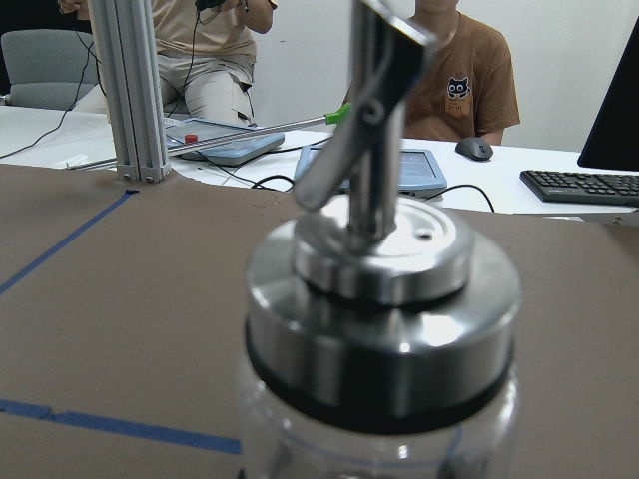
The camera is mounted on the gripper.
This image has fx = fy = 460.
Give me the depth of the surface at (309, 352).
roughly 16.2 centimeters
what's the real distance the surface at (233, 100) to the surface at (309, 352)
roughly 144.2 centimeters
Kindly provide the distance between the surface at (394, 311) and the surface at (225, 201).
roughly 47.1 centimeters
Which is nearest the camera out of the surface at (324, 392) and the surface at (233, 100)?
the surface at (324, 392)
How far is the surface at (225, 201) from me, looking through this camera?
roughly 60.4 centimeters
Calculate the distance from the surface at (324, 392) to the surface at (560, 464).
roughly 20.6 centimeters
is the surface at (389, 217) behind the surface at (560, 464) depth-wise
no
